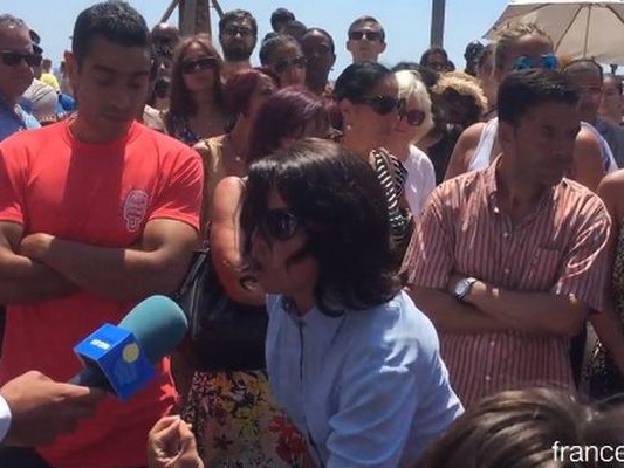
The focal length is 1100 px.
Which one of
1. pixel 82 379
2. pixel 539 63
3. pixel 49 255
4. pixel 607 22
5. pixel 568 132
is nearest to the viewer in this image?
pixel 82 379

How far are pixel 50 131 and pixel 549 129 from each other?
1.62 meters

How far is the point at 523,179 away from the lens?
3.57 m

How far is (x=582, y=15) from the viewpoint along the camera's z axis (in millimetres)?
8291

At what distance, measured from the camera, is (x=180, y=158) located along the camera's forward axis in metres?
3.30

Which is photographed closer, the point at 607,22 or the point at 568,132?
the point at 568,132

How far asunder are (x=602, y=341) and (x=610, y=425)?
2.64m

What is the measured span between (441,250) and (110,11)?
1.28 meters

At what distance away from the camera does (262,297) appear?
11.4 feet

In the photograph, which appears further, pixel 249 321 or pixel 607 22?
pixel 607 22

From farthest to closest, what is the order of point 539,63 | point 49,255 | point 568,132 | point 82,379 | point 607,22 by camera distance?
point 607,22, point 539,63, point 568,132, point 49,255, point 82,379

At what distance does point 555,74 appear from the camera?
12.3 feet

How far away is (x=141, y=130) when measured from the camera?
3.30 metres

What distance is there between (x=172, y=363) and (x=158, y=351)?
4.65ft

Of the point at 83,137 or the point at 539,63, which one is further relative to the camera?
the point at 539,63

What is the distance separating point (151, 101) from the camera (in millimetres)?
6820

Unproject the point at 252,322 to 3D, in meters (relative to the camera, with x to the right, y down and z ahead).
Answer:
(-0.19, 0.28, 3.55)

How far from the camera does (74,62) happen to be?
11.0 feet

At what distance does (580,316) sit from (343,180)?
1.33 m

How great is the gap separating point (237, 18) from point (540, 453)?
20.8ft

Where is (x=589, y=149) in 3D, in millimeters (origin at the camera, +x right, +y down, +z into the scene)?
(1131, -346, 4484)

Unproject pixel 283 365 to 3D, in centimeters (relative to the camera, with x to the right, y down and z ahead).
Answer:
(-7, 32, 264)

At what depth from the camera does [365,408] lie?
7.66 feet
